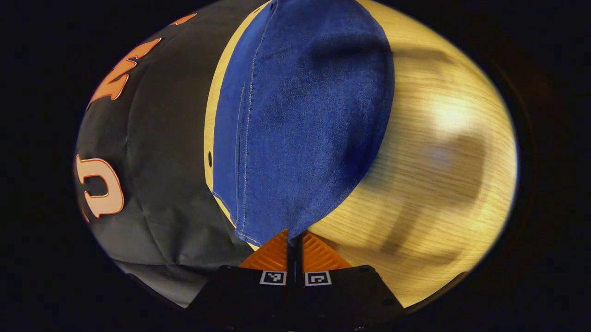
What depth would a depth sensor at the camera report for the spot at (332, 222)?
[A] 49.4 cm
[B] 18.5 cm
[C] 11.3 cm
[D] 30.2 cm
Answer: C
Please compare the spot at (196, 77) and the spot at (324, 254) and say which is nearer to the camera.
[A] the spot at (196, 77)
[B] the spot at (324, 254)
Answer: B
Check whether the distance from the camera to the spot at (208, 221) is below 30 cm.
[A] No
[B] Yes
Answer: A
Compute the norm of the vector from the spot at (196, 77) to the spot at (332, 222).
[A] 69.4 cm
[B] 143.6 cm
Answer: A
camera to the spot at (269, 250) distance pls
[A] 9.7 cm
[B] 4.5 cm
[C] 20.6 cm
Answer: A
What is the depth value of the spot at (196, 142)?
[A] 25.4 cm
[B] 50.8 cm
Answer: B
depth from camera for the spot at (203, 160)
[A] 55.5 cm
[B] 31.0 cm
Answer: A
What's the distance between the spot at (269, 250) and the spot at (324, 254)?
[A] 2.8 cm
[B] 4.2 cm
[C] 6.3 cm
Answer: B
